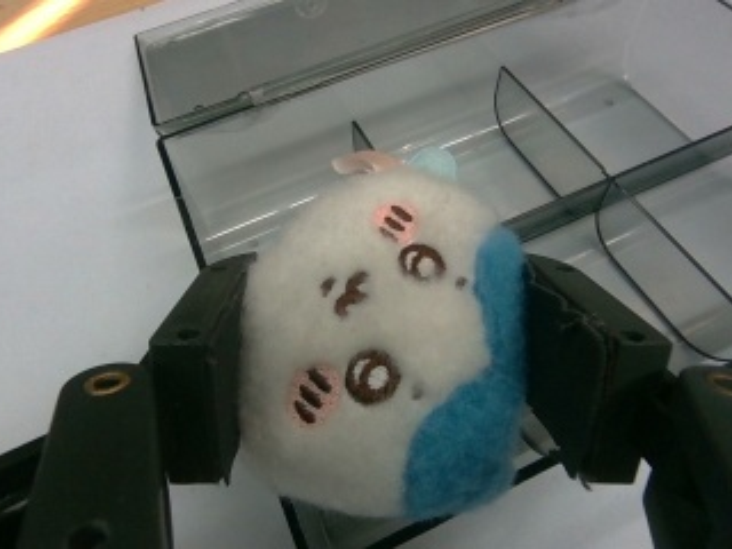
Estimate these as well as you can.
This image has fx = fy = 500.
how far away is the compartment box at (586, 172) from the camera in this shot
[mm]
163 millimetres

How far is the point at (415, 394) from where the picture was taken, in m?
0.071 metres

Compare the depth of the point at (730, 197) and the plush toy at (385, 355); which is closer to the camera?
the plush toy at (385, 355)

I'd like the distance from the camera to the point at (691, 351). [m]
0.151 metres

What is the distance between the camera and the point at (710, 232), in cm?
17.2 centimetres

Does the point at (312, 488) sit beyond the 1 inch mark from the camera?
yes

